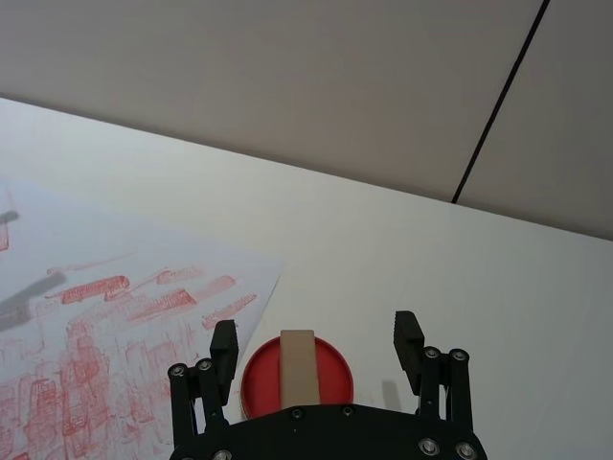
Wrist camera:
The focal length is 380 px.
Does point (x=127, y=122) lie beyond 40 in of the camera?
Nope
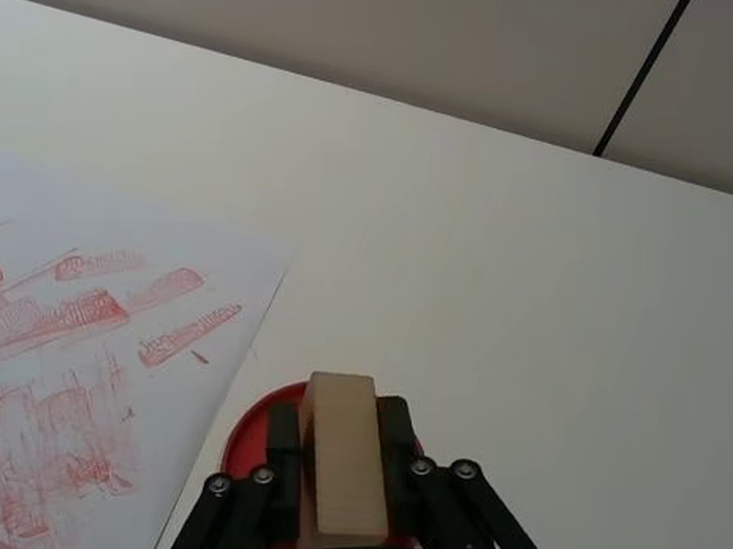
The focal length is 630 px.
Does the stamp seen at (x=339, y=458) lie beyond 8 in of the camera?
Nope
